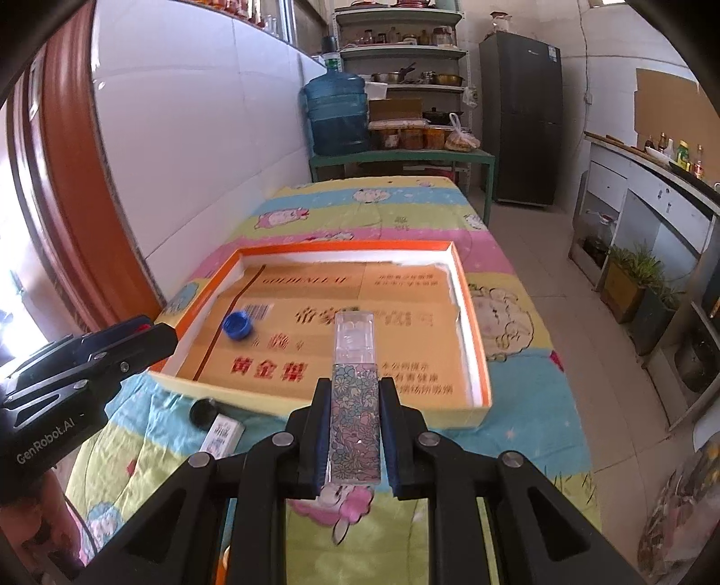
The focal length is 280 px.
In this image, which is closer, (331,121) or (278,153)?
(278,153)

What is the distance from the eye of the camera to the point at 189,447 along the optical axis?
180 millimetres

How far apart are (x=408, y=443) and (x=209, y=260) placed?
0.47 metres

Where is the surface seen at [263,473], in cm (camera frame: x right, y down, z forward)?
(-2.5, 4.2, 6.2)

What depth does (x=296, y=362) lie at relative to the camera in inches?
9.50

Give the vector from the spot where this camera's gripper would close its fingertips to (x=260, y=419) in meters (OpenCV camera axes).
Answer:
(-0.079, 0.048, 0.072)

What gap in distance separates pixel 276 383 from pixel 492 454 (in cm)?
18.4

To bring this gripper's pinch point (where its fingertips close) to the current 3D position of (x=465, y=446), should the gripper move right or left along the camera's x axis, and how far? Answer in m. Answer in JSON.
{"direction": "right", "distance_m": 0.077}

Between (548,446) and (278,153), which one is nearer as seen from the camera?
(548,446)

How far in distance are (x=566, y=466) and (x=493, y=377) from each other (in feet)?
0.34

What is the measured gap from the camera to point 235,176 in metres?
0.53

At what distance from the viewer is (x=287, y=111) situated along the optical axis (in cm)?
75.9

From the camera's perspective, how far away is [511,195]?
1.79 m

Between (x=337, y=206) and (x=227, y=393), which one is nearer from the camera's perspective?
(x=227, y=393)

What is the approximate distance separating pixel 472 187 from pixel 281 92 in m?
1.92

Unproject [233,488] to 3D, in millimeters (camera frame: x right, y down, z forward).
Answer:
(-35, 50, 62)

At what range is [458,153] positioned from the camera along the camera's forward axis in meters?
0.96

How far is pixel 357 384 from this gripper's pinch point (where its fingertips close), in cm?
2.1

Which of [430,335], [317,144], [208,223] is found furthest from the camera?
[317,144]

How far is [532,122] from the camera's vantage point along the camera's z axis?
53.53 inches

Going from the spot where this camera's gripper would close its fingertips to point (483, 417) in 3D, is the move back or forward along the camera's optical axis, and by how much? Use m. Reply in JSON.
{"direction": "forward", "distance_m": 0.055}

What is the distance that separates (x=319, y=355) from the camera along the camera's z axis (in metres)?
0.25

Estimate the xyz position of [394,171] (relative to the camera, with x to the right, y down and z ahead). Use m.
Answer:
(0.255, -0.963, 1.676)

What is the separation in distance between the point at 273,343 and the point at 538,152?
2317 millimetres

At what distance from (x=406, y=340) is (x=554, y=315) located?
104.5 cm

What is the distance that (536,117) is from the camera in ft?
4.33

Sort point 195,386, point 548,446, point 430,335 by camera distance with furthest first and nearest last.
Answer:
point 430,335, point 195,386, point 548,446
